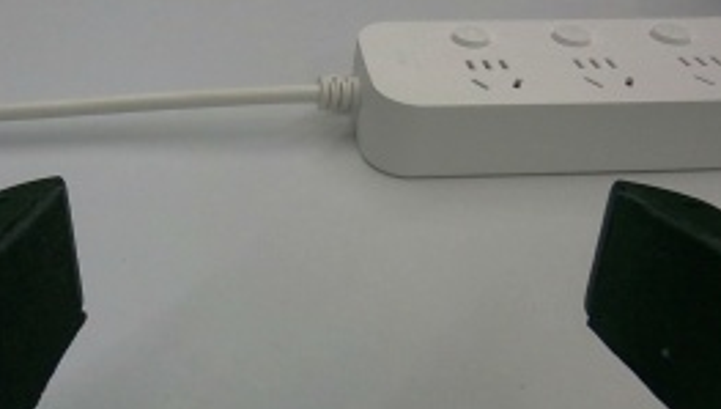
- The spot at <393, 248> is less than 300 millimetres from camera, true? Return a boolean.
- True
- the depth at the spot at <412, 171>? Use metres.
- 0.227 metres.
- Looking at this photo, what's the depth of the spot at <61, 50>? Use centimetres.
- 29.3 centimetres.
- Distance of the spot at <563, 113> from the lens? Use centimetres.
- 22.1 centimetres.
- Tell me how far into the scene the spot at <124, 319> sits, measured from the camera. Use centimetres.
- 16.7 centimetres.
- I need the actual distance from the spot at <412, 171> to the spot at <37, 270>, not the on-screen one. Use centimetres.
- 16.4 centimetres.
